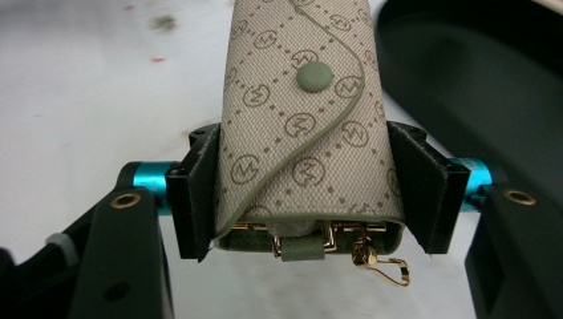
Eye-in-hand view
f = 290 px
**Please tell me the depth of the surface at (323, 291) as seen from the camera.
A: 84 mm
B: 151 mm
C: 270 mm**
B

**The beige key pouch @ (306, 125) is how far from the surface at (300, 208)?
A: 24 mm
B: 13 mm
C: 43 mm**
A

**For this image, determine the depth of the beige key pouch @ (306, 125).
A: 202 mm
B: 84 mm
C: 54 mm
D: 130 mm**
B

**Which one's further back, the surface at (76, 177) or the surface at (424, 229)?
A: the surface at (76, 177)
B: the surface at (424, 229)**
A

